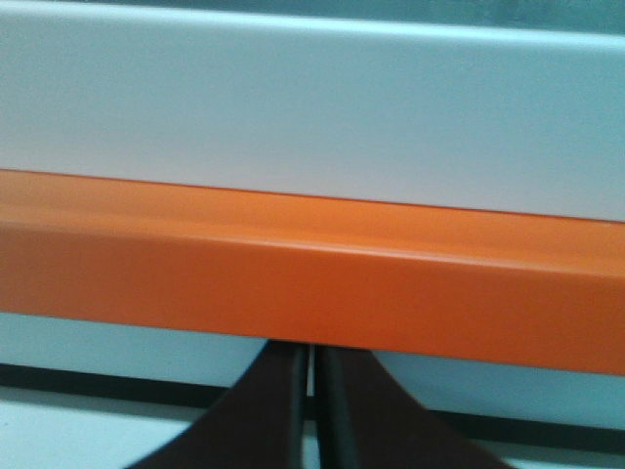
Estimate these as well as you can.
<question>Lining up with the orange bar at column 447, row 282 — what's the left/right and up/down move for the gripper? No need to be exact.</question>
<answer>2 cm to the right, then 3 cm up</answer>
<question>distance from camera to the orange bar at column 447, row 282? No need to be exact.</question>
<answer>Around 9 cm</answer>
